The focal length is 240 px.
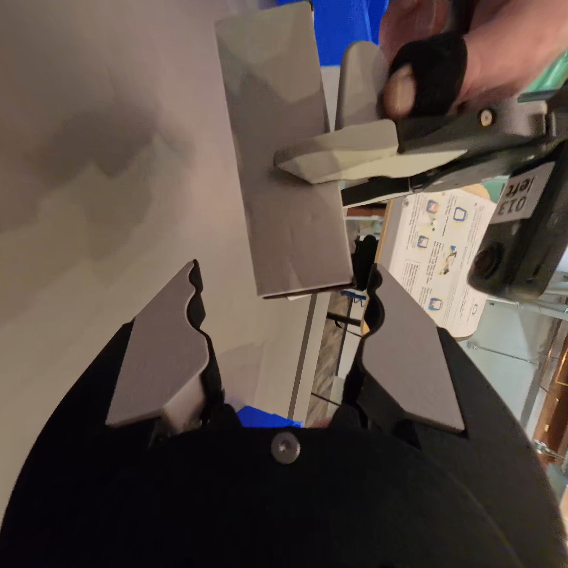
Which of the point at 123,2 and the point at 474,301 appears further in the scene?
the point at 474,301

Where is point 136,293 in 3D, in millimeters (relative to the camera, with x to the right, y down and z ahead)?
(-129, 8, 208)

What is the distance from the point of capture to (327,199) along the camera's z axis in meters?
0.126

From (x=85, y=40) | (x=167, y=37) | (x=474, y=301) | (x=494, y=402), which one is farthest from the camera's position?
(x=474, y=301)

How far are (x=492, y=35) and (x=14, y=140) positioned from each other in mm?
240

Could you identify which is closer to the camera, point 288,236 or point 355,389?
point 355,389

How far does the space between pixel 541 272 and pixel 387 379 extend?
138 millimetres

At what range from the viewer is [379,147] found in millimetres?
107

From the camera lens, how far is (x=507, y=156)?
12.2 cm

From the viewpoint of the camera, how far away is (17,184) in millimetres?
135

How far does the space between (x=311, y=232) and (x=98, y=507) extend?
11.8 centimetres

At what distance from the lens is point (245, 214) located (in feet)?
0.429

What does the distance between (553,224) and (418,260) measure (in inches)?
13.05

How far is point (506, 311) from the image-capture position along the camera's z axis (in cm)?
368.8

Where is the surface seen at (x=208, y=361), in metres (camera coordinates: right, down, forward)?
(-0.023, 0.024, 0.072)

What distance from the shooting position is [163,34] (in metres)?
0.186

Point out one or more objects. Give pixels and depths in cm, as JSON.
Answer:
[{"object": "grey table", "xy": [92, 153], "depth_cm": 16.2}, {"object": "board", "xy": [439, 261], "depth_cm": 46.0}]

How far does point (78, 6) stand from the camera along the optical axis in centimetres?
14.2
